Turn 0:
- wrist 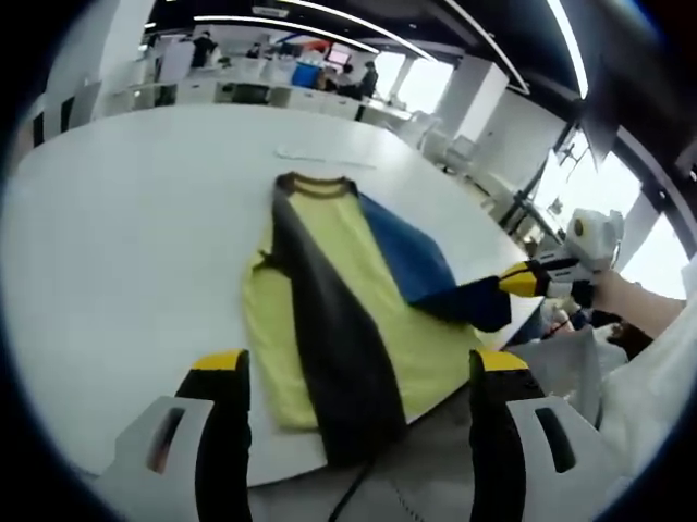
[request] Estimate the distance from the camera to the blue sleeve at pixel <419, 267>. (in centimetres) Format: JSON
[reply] {"value_cm": 37.3}
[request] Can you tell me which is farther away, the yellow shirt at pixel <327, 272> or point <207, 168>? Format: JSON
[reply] {"value": "point <207, 168>"}
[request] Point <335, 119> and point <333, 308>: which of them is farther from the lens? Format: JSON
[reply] {"value": "point <335, 119>"}
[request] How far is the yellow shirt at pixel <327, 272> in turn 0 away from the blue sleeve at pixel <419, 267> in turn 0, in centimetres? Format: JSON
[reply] {"value_cm": 16.8}
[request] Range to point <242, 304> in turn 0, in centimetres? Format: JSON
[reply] {"value_cm": 22.2}
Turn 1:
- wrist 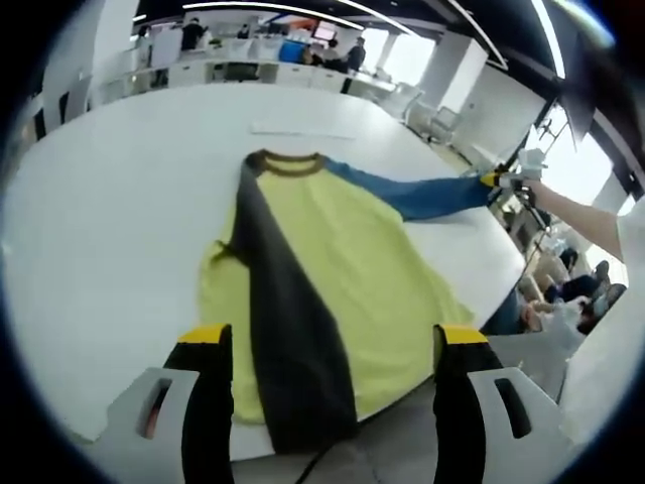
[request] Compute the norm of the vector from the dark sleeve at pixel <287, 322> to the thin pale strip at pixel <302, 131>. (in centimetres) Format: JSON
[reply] {"value_cm": 48.6}
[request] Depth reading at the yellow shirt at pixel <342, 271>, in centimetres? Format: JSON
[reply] {"value_cm": 27.8}
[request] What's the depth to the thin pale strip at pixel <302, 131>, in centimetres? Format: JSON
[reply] {"value_cm": 52.0}
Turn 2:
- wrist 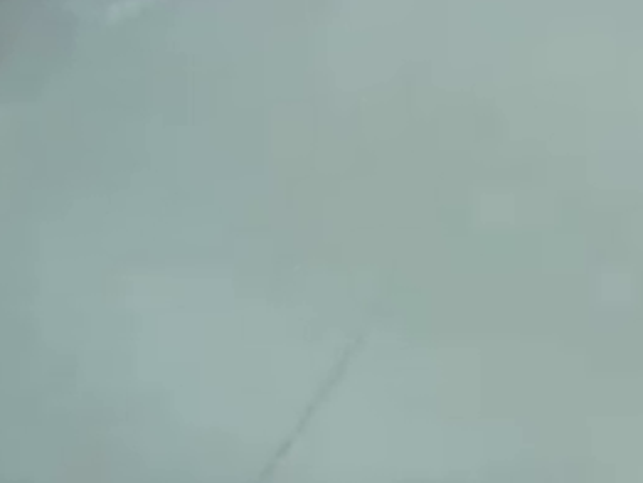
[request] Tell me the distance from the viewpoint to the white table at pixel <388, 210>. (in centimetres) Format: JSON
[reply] {"value_cm": 25.0}
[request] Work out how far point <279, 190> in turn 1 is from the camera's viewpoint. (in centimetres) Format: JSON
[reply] {"value_cm": 34.2}
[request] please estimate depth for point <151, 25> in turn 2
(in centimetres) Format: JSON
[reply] {"value_cm": 46.6}
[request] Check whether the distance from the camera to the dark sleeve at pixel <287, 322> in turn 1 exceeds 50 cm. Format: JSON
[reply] {"value": false}
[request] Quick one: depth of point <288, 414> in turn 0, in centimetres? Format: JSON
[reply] {"value_cm": 15.7}
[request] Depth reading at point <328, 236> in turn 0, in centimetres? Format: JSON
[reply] {"value_cm": 35.3}
